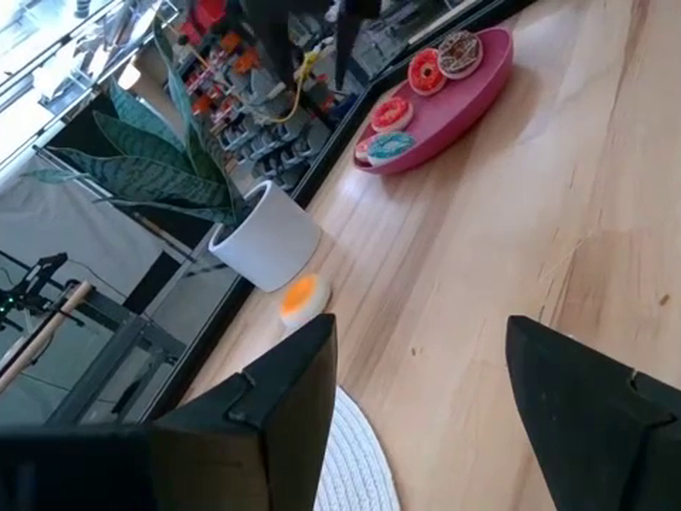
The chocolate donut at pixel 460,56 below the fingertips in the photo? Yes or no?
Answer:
no
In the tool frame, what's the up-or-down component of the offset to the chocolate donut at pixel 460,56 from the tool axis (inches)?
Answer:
up by 3.7 inches
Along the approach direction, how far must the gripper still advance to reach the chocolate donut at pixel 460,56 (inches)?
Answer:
16.8 inches
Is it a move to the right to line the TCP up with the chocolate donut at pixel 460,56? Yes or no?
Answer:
yes
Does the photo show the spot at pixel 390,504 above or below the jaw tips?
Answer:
below
